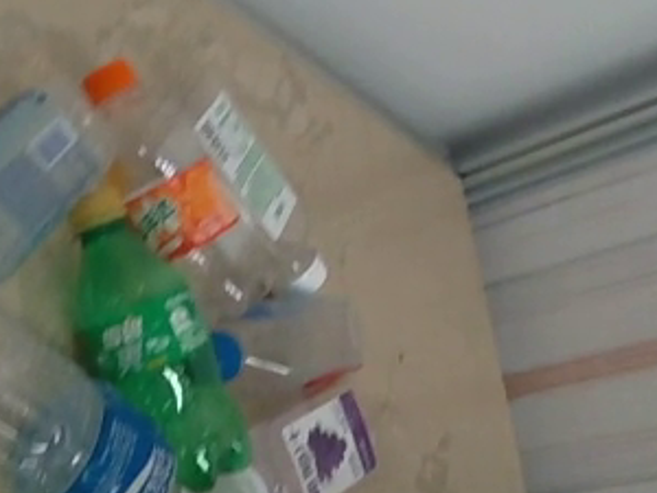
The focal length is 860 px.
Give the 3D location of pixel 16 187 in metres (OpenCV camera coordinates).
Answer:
(-0.138, -0.026, 0.363)

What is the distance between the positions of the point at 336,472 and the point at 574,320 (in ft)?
1.691

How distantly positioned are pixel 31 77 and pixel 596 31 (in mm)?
673

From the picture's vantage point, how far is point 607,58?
39.26 inches

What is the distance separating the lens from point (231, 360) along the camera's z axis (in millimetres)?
483

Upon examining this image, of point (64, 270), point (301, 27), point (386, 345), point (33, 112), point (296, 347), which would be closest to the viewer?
point (33, 112)

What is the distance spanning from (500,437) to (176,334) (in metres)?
0.537

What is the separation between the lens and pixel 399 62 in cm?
94.4

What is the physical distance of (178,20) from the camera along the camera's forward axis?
618mm

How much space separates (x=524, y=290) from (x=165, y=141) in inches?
23.96

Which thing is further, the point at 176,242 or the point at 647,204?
the point at 647,204

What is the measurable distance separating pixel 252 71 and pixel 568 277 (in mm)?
475

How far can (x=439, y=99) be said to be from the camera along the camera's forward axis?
102.2cm

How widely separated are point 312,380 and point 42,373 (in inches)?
9.06

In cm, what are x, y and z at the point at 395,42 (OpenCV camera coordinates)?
(6.7, -21.3, 91.0)

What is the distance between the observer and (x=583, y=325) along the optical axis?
0.965 metres

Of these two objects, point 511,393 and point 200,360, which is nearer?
point 200,360

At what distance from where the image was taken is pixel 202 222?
1.548 feet

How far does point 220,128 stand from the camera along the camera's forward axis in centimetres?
54.1

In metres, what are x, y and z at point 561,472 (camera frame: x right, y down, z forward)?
(0.240, 0.236, 0.937)

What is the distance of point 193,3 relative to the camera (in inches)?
25.35

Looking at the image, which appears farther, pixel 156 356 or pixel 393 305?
pixel 393 305

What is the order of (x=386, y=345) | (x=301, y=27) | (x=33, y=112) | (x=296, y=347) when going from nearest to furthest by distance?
1. (x=33, y=112)
2. (x=296, y=347)
3. (x=386, y=345)
4. (x=301, y=27)
